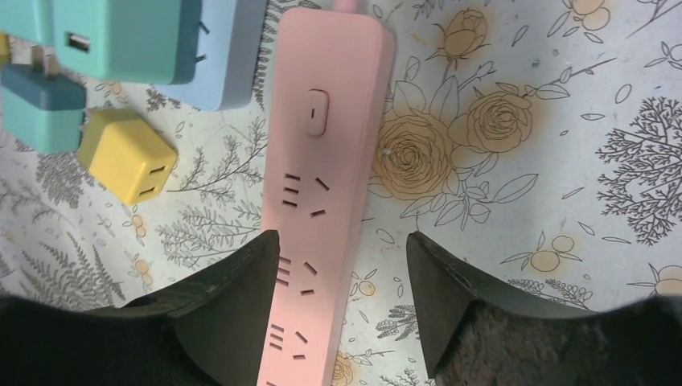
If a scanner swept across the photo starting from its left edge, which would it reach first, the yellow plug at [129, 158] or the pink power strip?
the yellow plug
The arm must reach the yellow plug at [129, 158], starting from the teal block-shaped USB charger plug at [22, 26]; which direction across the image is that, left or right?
right
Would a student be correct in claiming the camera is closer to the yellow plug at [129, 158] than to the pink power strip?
no
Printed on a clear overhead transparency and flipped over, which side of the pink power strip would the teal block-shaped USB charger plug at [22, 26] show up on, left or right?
right
